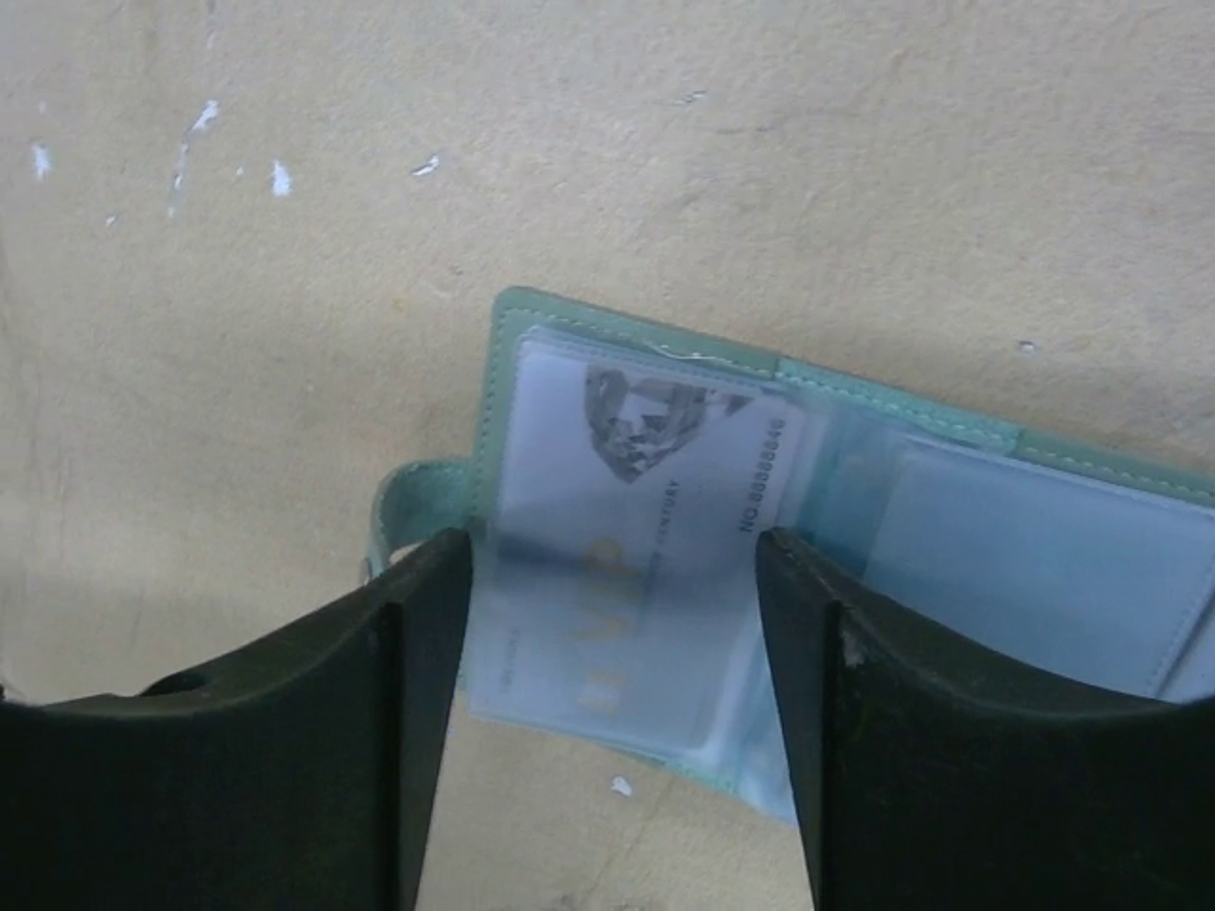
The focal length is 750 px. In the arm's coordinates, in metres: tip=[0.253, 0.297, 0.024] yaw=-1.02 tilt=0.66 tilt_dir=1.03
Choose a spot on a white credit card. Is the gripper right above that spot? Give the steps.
White credit card: at (614, 634)
Where the gripper would land: (620, 537)
Offset right in the picture ≈ -0.002 m
Offset up in the picture ≈ -0.025 m
Picture right, in the arm's axes = (cos(yaw), sin(yaw)) = (cos(-1.02), sin(-1.02)) = (0.523, -0.852)
Picture up, in the arm's axes = (-sin(yaw), cos(yaw)) = (0.852, 0.523)
Move = offset right × picture right + offset up × picture up = -0.002 × (0.523, -0.852) + (-0.025) × (0.852, 0.523) = (-0.022, -0.011) m
Target = tip + move = (0.253, 0.297) + (-0.022, -0.011) = (0.231, 0.286) m
Length of the move = √((-0.022)² + (-0.011)²) = 0.025 m
Lined up (within 0.02 m)? 0.025 ≥ 0.02, so no
